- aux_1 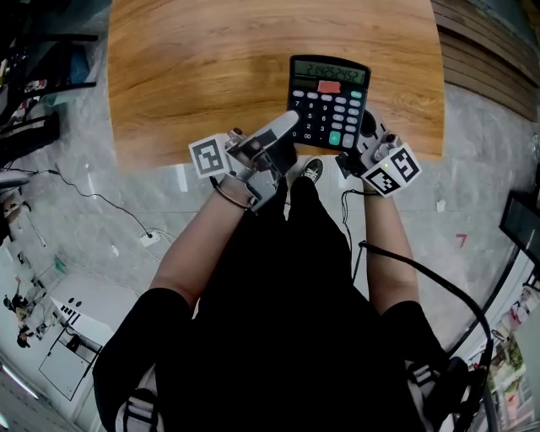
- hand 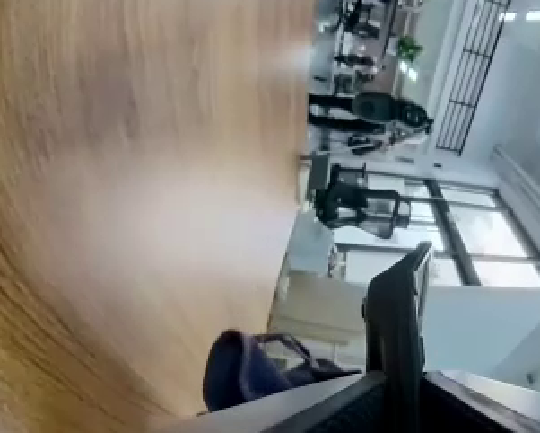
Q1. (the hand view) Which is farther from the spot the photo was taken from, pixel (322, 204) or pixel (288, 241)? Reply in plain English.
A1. Pixel (322, 204) is more distant.

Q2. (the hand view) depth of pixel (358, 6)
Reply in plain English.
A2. Approximately 413 cm.

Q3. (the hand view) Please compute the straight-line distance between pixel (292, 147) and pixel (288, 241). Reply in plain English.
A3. Straight line: 26 cm.

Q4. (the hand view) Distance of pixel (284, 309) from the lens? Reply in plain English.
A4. It's about 254 cm away.

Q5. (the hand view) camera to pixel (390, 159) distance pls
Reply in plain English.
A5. 569 cm, roughly.

